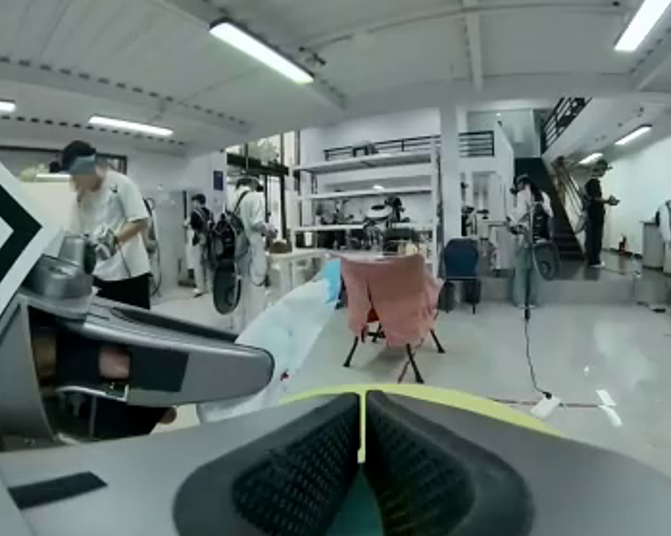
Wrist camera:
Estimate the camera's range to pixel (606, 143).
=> About 12 ft.
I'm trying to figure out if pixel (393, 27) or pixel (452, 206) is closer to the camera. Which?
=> Pixel (393, 27).
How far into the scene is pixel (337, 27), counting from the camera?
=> About 8 ft.
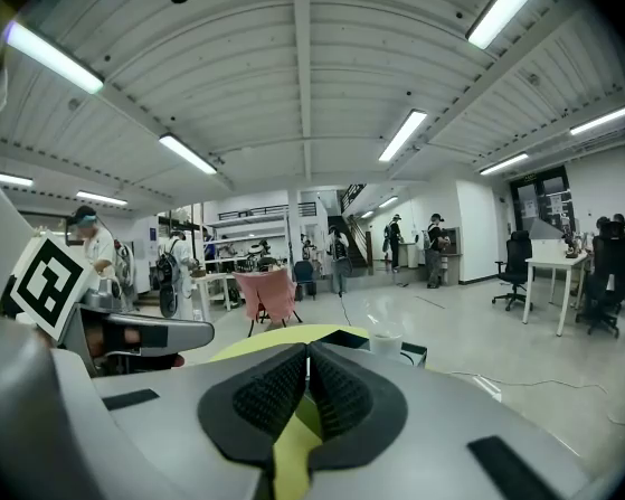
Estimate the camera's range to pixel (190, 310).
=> About 7 ft.
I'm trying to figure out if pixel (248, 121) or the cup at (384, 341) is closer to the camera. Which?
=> The cup at (384, 341).
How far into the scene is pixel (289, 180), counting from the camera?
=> About 13 ft.
